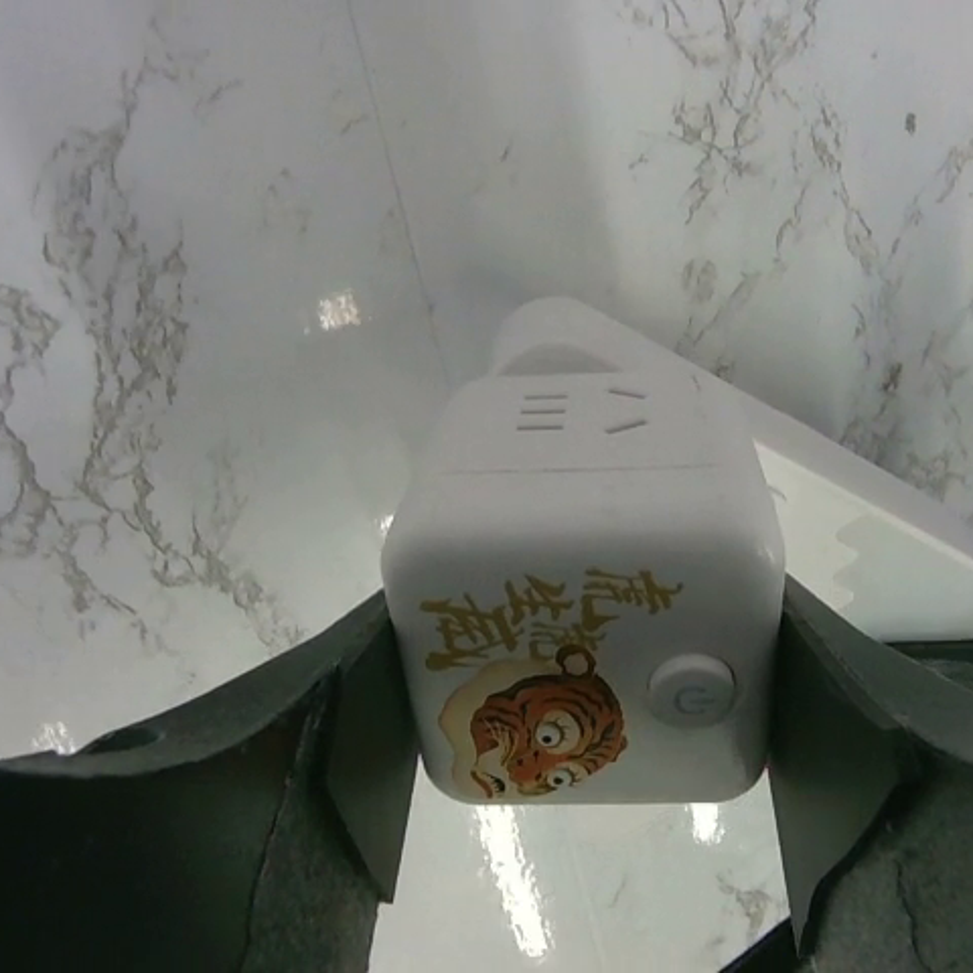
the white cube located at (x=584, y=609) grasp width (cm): 5
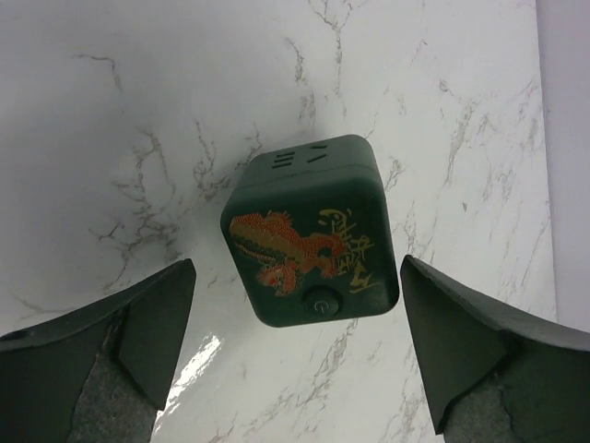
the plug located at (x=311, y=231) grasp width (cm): 5
